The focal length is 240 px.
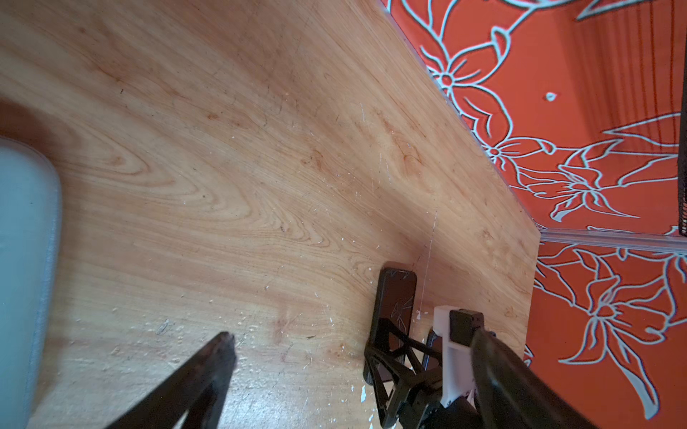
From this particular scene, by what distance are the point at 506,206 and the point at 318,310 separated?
1.867 ft

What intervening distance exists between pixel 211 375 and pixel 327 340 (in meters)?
0.239

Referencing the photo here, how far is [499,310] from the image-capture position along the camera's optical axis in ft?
1.950

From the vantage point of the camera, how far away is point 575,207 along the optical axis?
26.19 inches

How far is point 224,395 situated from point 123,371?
0.551 feet

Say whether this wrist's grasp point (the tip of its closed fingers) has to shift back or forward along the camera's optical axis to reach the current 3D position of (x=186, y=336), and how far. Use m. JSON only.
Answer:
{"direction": "forward", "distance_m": 0.113}

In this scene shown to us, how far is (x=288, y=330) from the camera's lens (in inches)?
10.43

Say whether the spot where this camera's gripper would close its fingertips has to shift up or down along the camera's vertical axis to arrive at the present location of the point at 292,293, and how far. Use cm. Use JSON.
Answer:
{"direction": "down", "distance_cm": 3.9}

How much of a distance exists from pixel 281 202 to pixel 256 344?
0.138 metres

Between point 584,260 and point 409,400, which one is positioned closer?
point 409,400

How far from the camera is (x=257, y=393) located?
245mm

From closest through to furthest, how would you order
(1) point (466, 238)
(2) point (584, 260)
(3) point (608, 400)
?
(1) point (466, 238) < (3) point (608, 400) < (2) point (584, 260)

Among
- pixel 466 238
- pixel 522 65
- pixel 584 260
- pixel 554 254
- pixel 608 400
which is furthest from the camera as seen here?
pixel 554 254

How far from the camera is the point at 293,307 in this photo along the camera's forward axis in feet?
0.881

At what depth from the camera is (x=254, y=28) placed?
9.57 inches

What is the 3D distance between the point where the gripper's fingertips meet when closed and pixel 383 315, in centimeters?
27.0

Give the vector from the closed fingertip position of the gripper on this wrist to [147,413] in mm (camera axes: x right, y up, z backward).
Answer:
(-48, 4, 37)

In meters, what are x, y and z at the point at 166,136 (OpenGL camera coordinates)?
(-0.151, 0.055, -0.201)

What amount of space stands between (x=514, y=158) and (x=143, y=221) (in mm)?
692

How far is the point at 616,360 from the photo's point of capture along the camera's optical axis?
62.1cm

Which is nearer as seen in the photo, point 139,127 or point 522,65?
point 139,127

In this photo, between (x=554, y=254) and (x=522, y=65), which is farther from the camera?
(x=554, y=254)

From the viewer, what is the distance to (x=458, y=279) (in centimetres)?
47.9

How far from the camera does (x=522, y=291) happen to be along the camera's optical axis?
69.0cm

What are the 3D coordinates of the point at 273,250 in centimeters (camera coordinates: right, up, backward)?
(-7.8, -4.2, -25.5)

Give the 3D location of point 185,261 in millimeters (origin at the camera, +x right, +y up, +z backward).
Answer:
(-140, -44, -209)

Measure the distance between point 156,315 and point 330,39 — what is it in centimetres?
32.5
